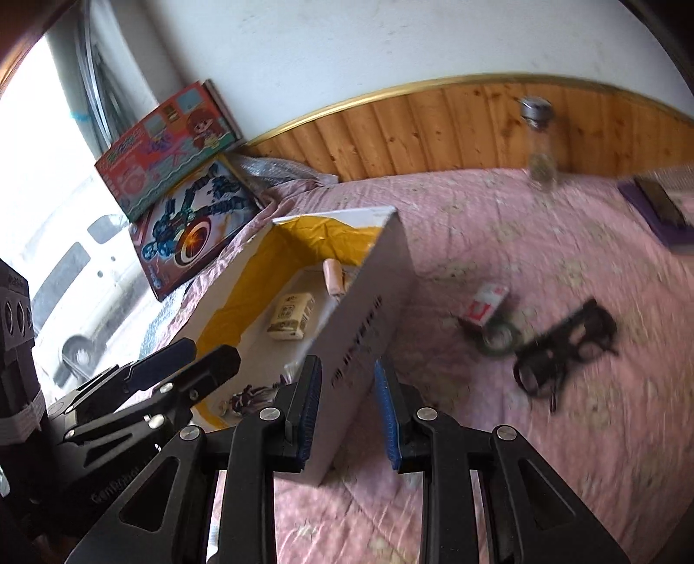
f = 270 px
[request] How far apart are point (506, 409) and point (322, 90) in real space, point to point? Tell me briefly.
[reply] About 757 mm, straight-line.
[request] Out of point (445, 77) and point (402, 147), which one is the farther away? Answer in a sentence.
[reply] Point (402, 147), it's more distant.
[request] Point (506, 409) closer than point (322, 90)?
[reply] Yes
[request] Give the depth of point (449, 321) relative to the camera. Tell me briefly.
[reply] 306 mm, roughly.
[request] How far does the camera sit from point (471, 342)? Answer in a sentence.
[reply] Point (471, 342) sits about 275 mm away.
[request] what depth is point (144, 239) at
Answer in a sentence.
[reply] It's about 685 mm away.
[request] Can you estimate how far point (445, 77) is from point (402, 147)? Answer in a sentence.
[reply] I get 223 mm.
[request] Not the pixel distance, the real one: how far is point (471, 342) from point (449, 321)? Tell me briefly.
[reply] Roughly 41 mm.
